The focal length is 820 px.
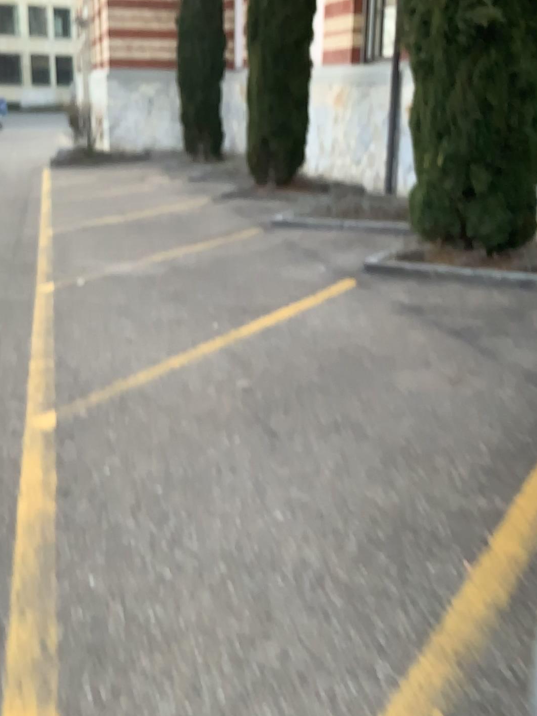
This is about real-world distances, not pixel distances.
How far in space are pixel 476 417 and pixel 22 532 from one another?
2.25 metres

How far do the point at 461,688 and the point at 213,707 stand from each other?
0.65 metres

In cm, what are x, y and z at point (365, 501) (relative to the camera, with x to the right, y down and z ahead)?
(38, 55, 324)

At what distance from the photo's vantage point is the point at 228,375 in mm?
4744

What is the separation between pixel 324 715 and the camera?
84.5 inches

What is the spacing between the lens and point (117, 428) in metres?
3.99

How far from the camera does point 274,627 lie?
8.14 ft

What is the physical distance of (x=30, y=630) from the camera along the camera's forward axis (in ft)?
8.05

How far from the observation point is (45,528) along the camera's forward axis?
3.05 meters

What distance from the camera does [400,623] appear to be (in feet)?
8.26

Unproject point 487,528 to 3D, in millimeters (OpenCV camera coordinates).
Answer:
(792, 612, 3025)

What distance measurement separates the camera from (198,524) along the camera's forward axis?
3.06 metres

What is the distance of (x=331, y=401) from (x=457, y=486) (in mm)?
1079

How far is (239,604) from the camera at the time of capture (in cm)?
258

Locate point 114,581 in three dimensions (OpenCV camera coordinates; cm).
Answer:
(-50, 72, 270)
